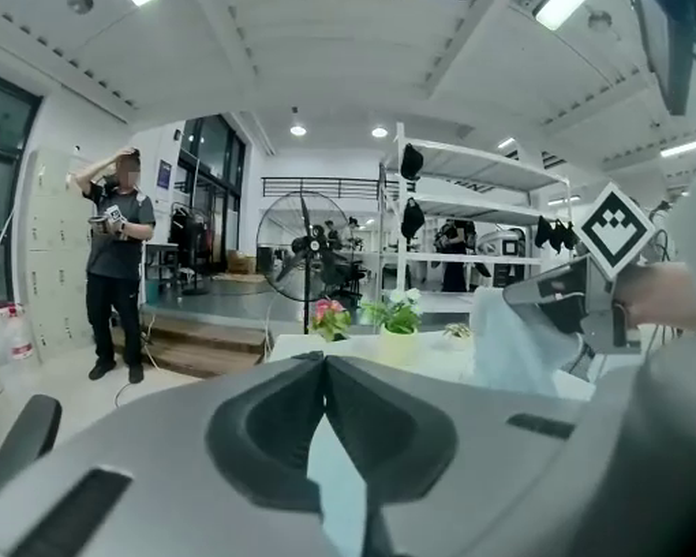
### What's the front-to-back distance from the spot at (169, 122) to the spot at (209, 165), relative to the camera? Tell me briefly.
2.31m, approximately.

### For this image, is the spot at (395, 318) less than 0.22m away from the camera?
No.

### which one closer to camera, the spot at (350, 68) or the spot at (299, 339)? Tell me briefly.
The spot at (299, 339), by the look of it.

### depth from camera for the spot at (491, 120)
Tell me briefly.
Around 1.87m.

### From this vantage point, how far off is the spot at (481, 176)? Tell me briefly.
About 1.80m.

